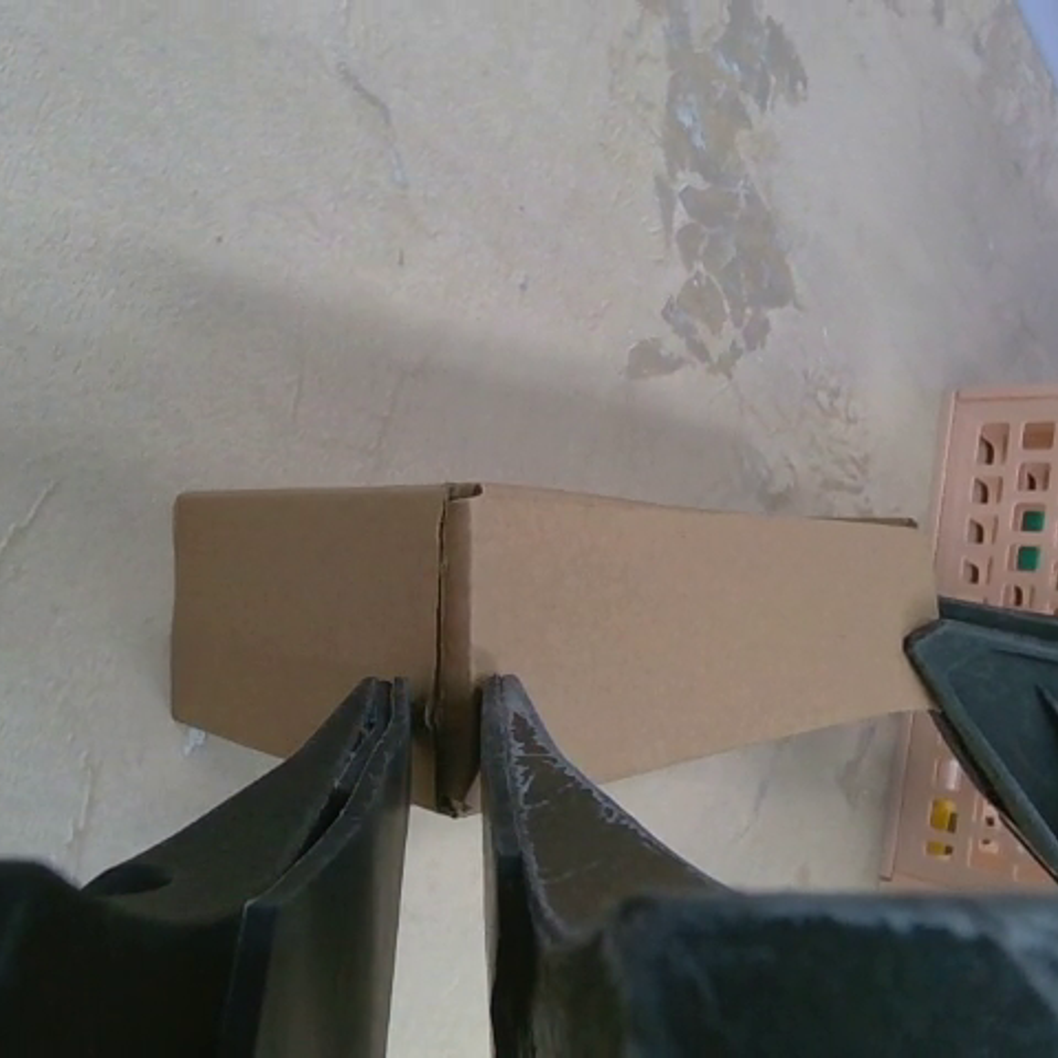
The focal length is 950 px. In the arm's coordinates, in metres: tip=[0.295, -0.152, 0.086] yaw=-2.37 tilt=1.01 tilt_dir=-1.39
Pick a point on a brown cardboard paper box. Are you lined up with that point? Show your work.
Brown cardboard paper box: at (693, 629)
Where the gripper would land if lowered vertically: (311, 663)
Offset right in the image ≈ 0.060 m
Offset up in the image ≈ 0.006 m
Image right, in the arm's axes = (cos(yaw), sin(yaw)) = (cos(-2.37), sin(-2.37)) = (-0.717, -0.697)
Image up, in the arm's axes = (-sin(yaw), cos(yaw)) = (0.697, -0.717)
Move = offset right × image right + offset up × image up = 0.060 × (-0.717, -0.697) + 0.006 × (0.697, -0.717) = (-0.039, -0.046) m
Goal = tip + move = (0.295, -0.152) + (-0.039, -0.046) = (0.256, -0.198) m
Length of the move = √((-0.039)² + (-0.046)²) = 0.060 m
Lined up (within 0.02 m)? 0.060 ≥ 0.02, so no
